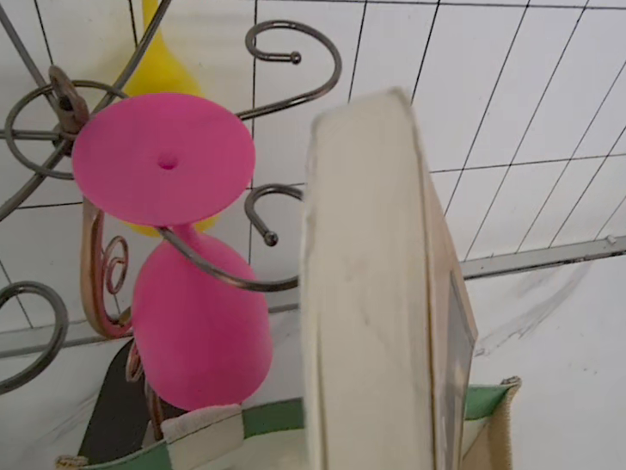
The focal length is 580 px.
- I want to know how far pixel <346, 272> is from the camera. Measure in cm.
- 7.2cm
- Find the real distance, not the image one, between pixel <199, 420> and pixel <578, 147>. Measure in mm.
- 497mm
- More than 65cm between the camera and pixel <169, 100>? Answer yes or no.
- No
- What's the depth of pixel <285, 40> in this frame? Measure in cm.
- 43.8cm
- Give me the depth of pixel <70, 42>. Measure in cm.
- 41.2cm
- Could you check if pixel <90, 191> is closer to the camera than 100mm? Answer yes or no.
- No
